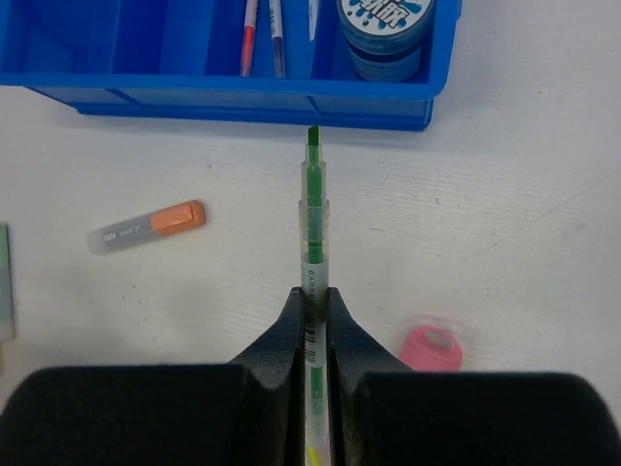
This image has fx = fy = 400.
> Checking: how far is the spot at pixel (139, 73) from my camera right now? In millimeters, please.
It's 349 millimeters away.
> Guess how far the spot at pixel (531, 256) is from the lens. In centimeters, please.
It's 29.4 centimeters away.
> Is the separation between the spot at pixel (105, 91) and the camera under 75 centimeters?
yes
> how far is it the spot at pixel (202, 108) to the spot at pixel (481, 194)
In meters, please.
About 0.241 meters apart.
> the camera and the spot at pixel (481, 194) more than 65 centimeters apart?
no
